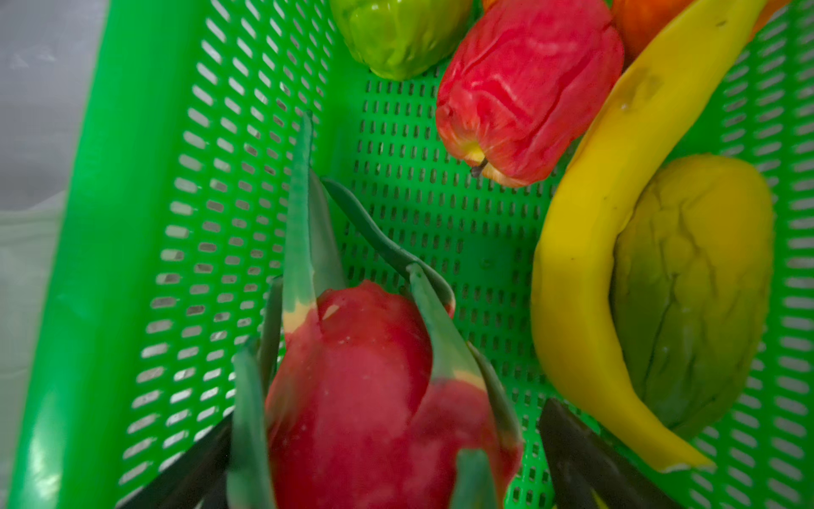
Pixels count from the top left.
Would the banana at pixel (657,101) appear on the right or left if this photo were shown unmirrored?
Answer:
Right
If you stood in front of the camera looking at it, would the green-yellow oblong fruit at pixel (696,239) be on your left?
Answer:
Yes
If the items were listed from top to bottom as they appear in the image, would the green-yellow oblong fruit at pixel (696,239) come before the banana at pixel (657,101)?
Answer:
No
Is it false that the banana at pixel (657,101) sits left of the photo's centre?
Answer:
Yes
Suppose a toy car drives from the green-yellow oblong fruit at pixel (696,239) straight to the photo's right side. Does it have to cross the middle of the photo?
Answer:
No
